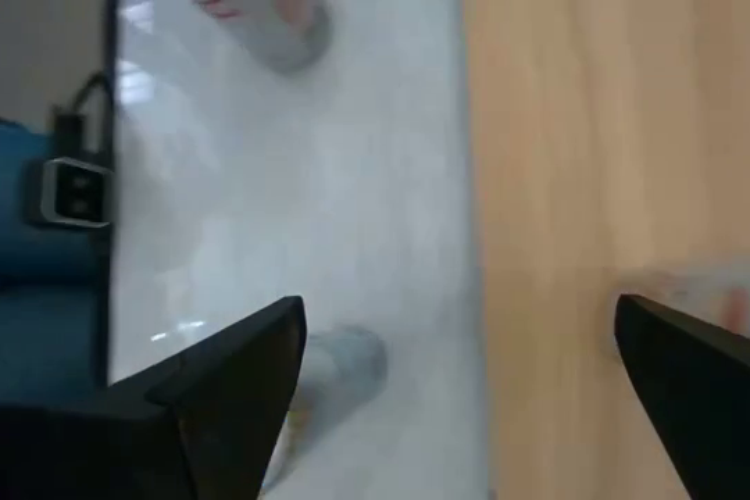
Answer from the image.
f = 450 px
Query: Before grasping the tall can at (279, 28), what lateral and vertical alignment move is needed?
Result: Left by 9.6 centimeters, up by 8.6 centimeters
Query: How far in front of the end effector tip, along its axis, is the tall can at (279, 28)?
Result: About 20.4 centimeters
